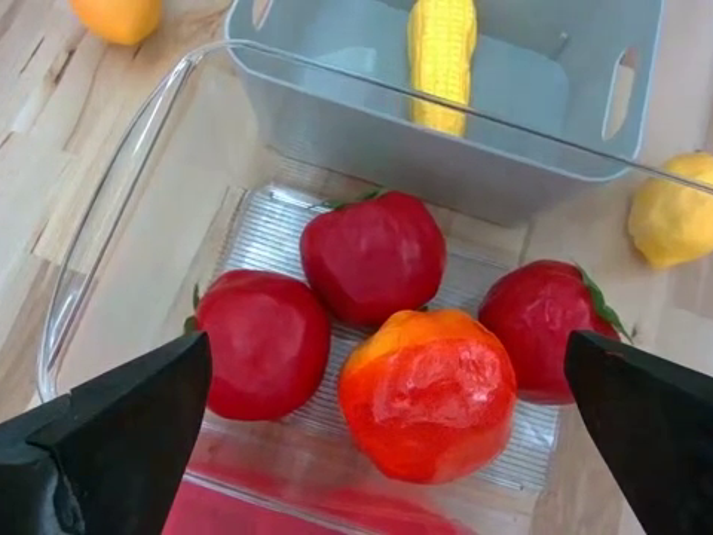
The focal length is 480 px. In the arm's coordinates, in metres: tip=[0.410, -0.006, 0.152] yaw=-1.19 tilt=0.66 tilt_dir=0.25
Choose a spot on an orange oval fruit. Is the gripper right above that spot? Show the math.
Orange oval fruit: pixel (427, 376)
Spot straight below the gripper: (351, 386)
Gap right in the picture: about 0.028 m
Gap up in the picture: about 0.003 m
Picture right, in the arm's axes = (cos(yaw), sin(yaw)) = (cos(-1.19), sin(-1.19)) = (0.372, -0.928)
Picture up, in the arm's axes = (-sin(yaw), cos(yaw)) = (0.928, 0.372)
Move = gap right * picture right + gap up * picture up = 0.028 * (0.372, -0.928) + 0.003 * (0.928, 0.372) = (0.013, -0.025) m
New position = tip + move = (0.410, -0.006) + (0.013, -0.025) = (0.423, -0.031) m
Distance to move = sqrt(0.013^2 + (-0.025)^2) = 0.028 m
Lined up (within 0.02 m)? 0.028 >= 0.02, so no
